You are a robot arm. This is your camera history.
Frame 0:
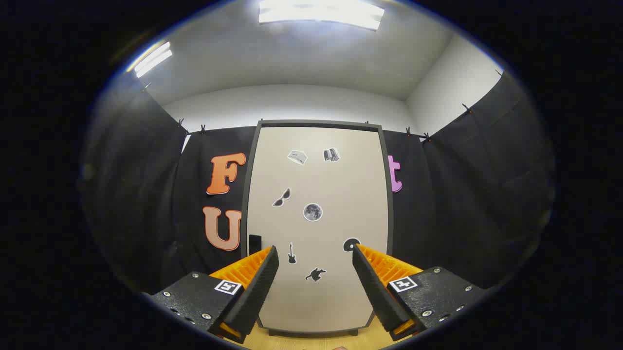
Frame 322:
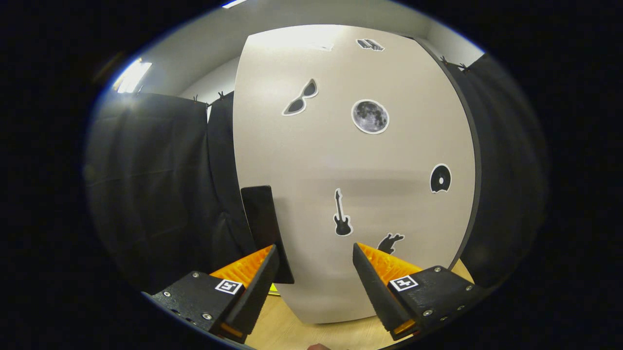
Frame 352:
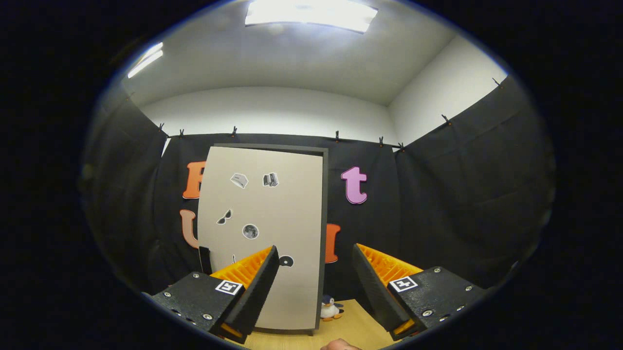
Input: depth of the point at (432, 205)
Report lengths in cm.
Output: Around 90.4 centimetres
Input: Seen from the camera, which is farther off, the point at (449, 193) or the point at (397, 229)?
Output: The point at (397, 229)
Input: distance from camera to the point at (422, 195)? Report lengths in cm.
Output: Around 100.6 centimetres
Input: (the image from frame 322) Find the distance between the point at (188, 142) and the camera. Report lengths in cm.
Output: Around 76.3 centimetres
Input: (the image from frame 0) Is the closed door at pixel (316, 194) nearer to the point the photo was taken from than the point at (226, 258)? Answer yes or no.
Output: Yes
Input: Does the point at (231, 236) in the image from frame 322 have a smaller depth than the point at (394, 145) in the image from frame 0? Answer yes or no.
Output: Yes
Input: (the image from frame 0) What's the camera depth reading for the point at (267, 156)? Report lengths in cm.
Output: Around 41.1 centimetres
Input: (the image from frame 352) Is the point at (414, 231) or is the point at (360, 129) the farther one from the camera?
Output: The point at (360, 129)
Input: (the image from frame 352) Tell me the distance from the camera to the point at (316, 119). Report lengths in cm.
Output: Around 175.1 centimetres
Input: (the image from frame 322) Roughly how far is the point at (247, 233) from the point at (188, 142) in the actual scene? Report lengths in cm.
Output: Around 82.0 centimetres
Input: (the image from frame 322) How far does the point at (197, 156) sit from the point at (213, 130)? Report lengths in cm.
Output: Around 28.7 centimetres
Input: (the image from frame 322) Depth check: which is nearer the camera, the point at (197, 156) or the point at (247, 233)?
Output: The point at (197, 156)
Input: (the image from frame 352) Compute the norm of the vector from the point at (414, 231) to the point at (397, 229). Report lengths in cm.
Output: Around 17.4 centimetres
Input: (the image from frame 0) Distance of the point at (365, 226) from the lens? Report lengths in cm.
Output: Around 36.1 centimetres
